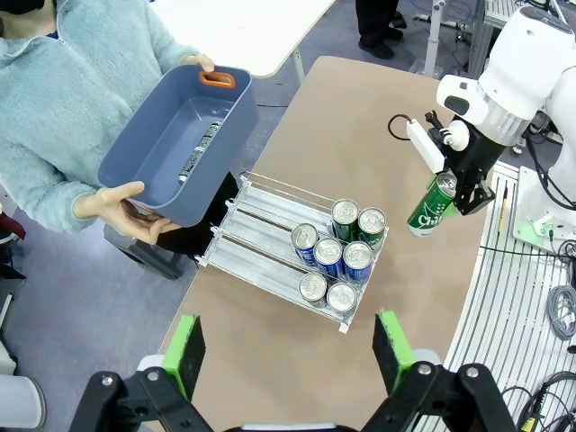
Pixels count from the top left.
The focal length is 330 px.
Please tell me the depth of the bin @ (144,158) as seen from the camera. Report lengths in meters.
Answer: From where the picture was taken, the bin @ (144,158) is about 0.60 m away.
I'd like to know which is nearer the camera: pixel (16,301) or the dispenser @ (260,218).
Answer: Pixel (16,301) and the dispenser @ (260,218) differ in depth, and the closer of them is the dispenser @ (260,218).
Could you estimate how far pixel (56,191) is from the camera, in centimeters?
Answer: The camera sees pixel (56,191) at a depth of 50 cm.
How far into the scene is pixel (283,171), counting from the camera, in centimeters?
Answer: In this image, the depth of pixel (283,171) is roughly 82 cm.
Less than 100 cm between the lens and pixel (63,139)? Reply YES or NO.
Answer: YES
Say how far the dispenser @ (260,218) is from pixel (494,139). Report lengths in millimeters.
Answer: The 3D distance between the dispenser @ (260,218) and pixel (494,139) comes to 554 mm.
